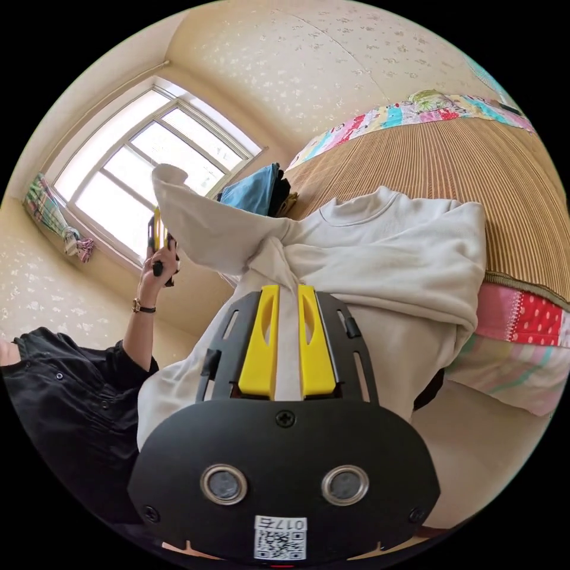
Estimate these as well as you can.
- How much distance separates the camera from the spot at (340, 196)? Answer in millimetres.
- 454 millimetres.
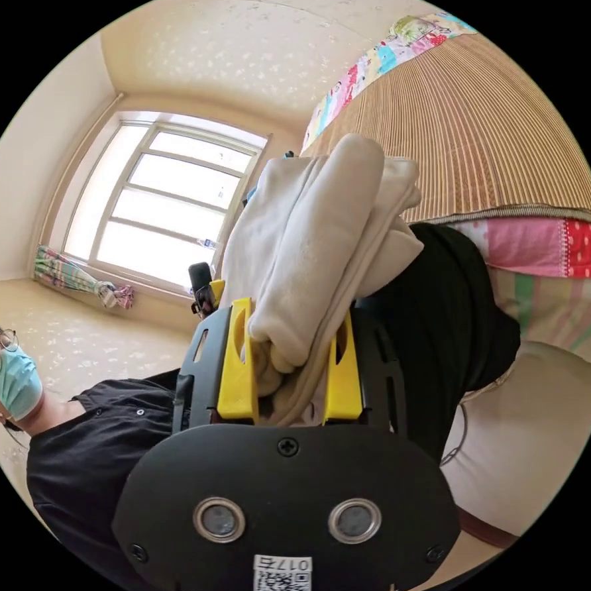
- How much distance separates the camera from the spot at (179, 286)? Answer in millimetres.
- 1697 millimetres.
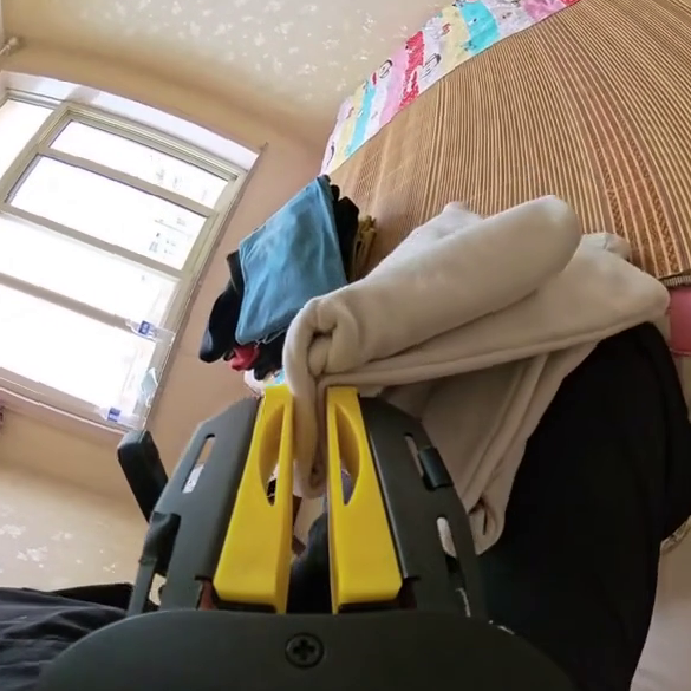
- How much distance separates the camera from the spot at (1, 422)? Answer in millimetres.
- 1045 millimetres.
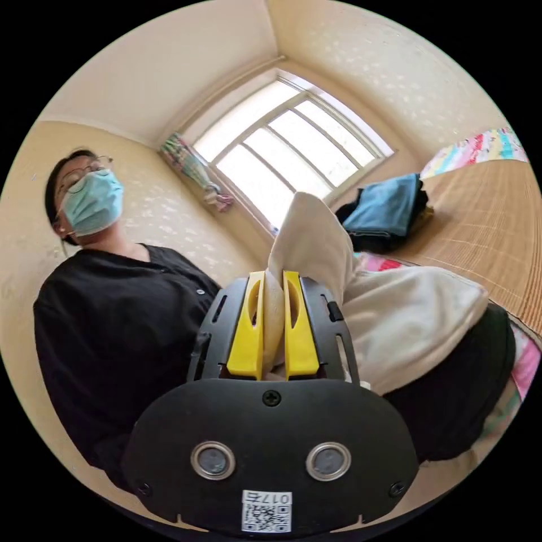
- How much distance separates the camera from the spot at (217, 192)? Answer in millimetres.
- 1690 millimetres.
